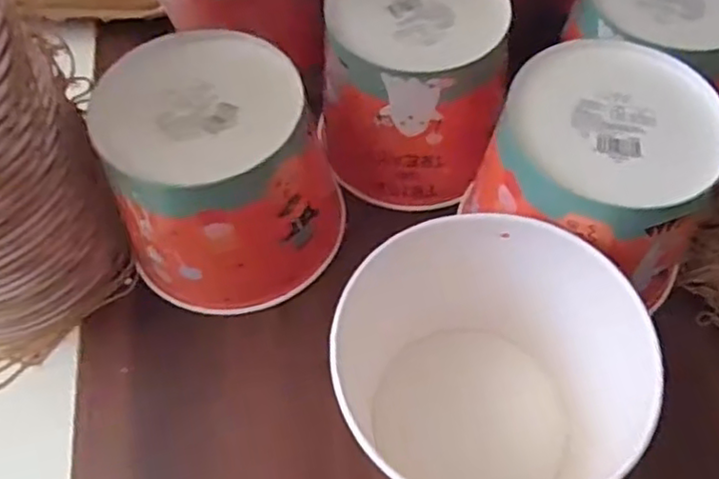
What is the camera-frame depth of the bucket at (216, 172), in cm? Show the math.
Edges: (169, 34), (266, 308)
Real size across the view ≈ 20.7 cm
Size in the image = √((266 - 169)² + (308 - 34)²) = 291 px
Focal length ≈ 660 px
Distance = focal length × real size / size in the image = 660 × 20.7 / 291 = 46.9 cm
